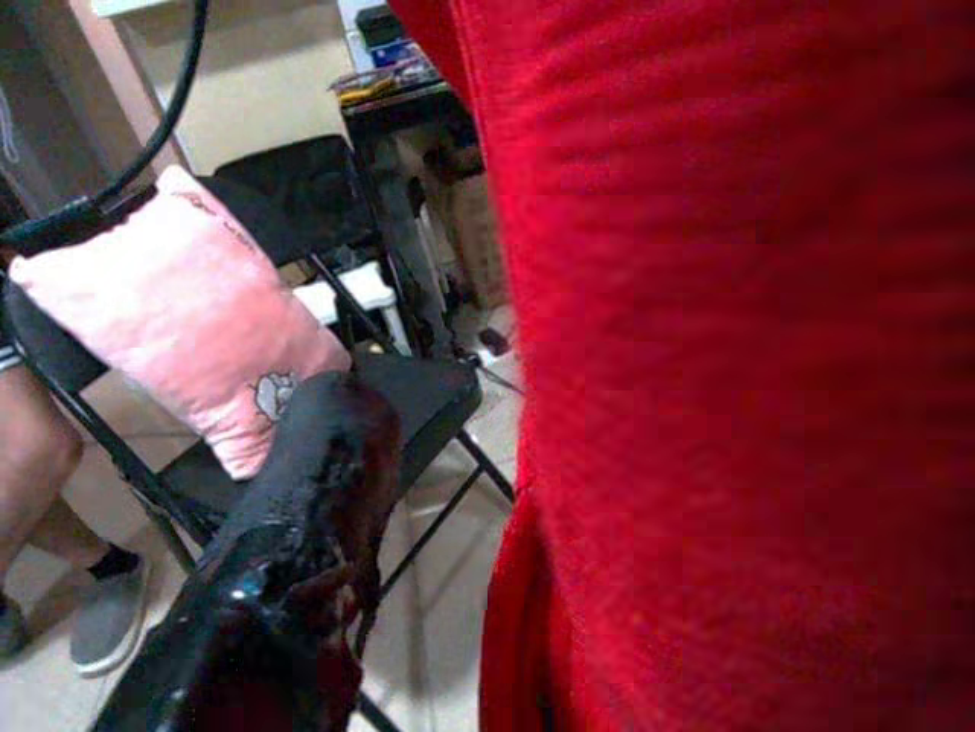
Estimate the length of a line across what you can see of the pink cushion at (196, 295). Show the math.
Real span ≈ 25.0 cm
Edge pixels: (126, 376), (250, 235)
Span in the image = √((250 − 126)² + (376 − 235)²) = 188 px
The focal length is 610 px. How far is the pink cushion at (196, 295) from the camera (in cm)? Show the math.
Distance from the camera = focal length × real span ÷ span in the image = 610 × 25.0 ÷ 188 = 81.1 cm
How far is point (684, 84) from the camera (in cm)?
6.0
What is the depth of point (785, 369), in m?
0.064
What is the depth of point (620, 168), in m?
0.065
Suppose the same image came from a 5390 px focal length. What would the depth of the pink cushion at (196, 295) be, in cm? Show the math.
Distance from the camera = focal length × real span ÷ span in the image = 5390 × 25.0 ÷ 188 = 716.8 cm
